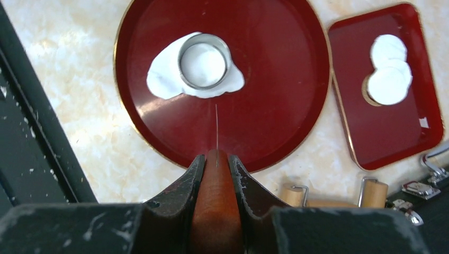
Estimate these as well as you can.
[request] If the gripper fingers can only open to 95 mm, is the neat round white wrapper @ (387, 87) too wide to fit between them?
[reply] No.
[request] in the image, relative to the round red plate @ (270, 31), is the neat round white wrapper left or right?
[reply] Right.
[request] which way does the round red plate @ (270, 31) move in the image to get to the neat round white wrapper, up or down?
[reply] Down.
